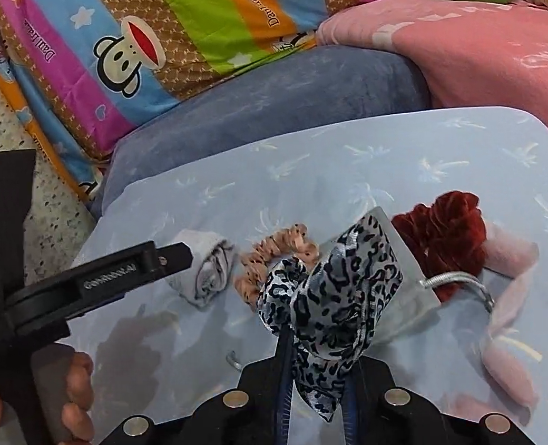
| pixel (206, 349)-pixel (325, 191) closer to camera | pixel (206, 349) |
| estimated depth of pixel (309, 319) | 10.1 centimeters |
| pixel (477, 239) or pixel (392, 81) in front | pixel (477, 239) |
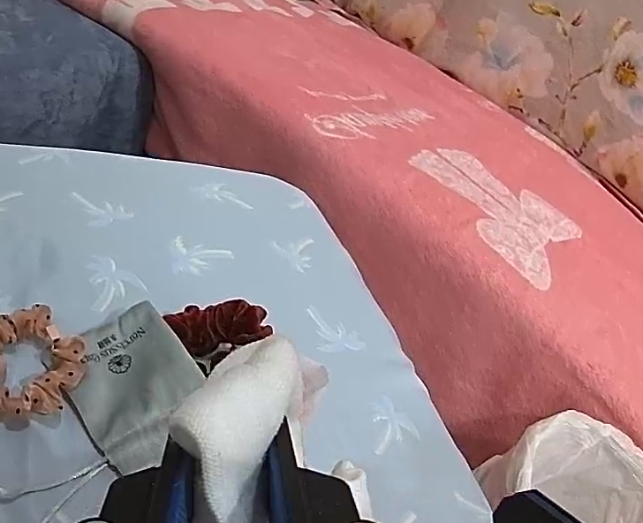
| pixel (132, 488)-pixel (159, 14) closer to camera | pixel (132, 488) |
| estimated depth of pixel (435, 232) | 54.5 centimeters |
| pixel (216, 135) or pixel (463, 108) in front | pixel (216, 135) |
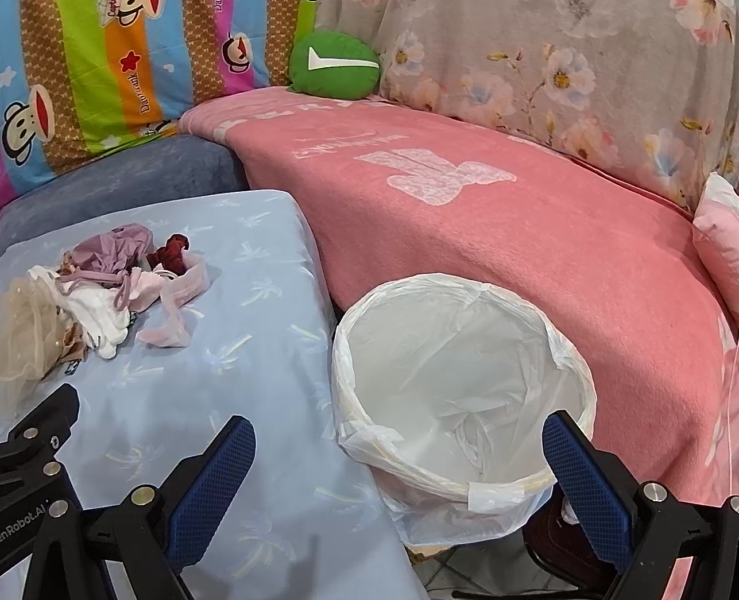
| pixel (402, 159)-pixel (379, 255) closer to camera | pixel (379, 255) |
| estimated depth of pixel (556, 138) | 84.7 centimeters |
| pixel (684, 413) or pixel (297, 84) in front | pixel (684, 413) |
